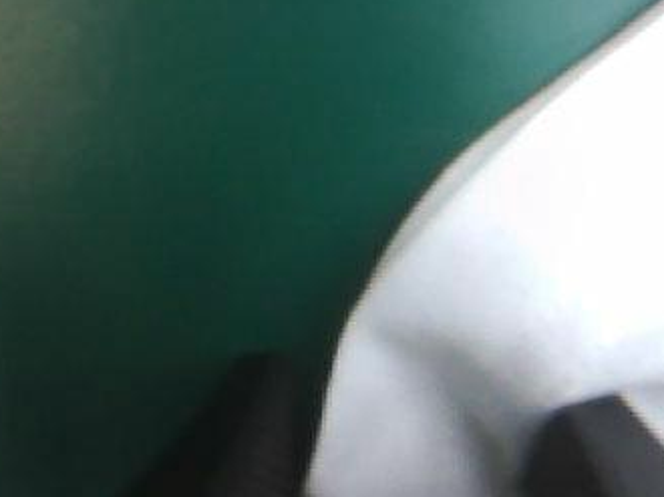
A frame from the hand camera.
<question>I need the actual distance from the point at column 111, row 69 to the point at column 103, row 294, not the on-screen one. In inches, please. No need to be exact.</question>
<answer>1 in</answer>
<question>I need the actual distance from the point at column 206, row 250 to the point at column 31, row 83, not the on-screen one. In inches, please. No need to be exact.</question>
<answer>1 in</answer>
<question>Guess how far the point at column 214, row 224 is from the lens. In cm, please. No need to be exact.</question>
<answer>11 cm</answer>
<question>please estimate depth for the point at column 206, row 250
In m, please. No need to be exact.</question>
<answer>0.11 m</answer>
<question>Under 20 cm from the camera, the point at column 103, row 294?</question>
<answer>Yep</answer>
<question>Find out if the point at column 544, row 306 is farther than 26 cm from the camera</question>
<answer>Nope</answer>
